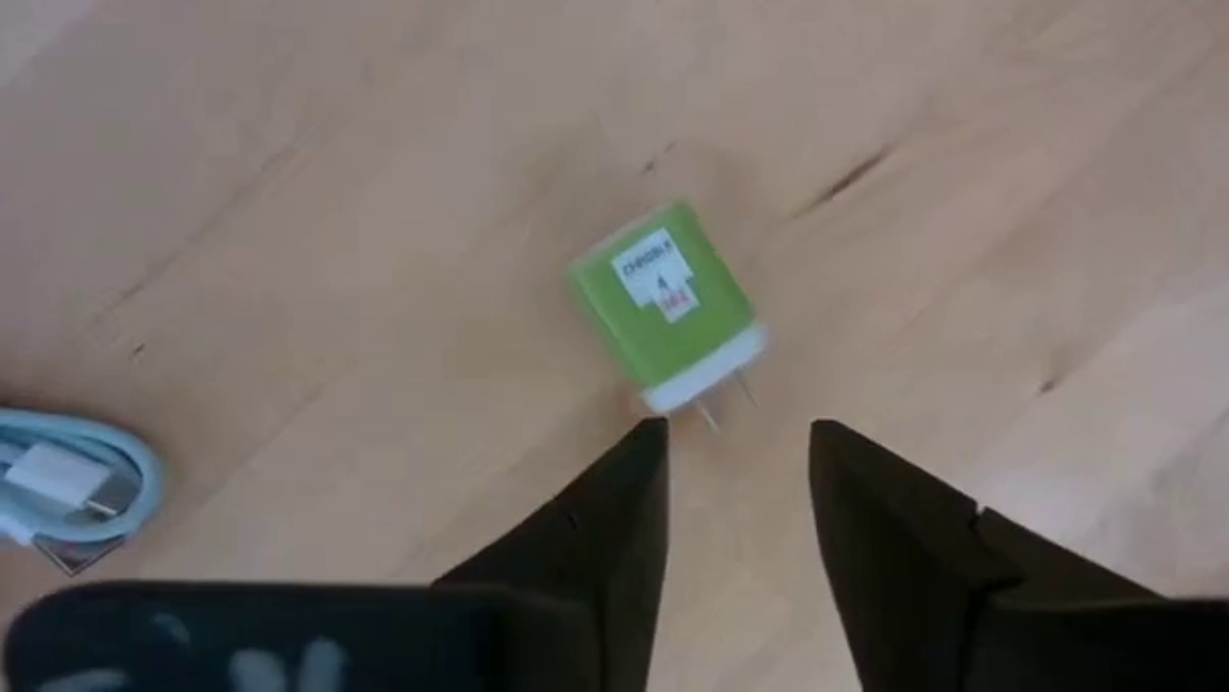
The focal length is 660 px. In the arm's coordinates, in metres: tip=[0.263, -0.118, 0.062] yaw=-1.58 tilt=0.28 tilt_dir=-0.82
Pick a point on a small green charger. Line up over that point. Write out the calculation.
Small green charger: pixel (664, 307)
Spot straight below the gripper: (683, 406)
Error right in the picture ~ -0.003 m
Error up in the picture ~ 0.020 m
Picture right, in the arm's axes = (cos(yaw), sin(yaw)) = (cos(-1.58), sin(-1.58)) = (-0.009, -1.000)
Picture up, in the arm's axes = (-sin(yaw), cos(yaw)) = (1.000, -0.009)
Move = error right * picture right + error up * picture up = -0.003 * (-0.009, -1.000) + 0.020 * (1.000, -0.009) = (0.020, 0.003) m
New position = tip + move = (0.263, -0.118) + (0.020, 0.003) = (0.283, -0.115) m
Distance to move = sqrt(0.020**2 + 0.003**2) = 0.02022 m
Lined up before moving (within 0.02 m)? 0.02022 >= 0.02, so no
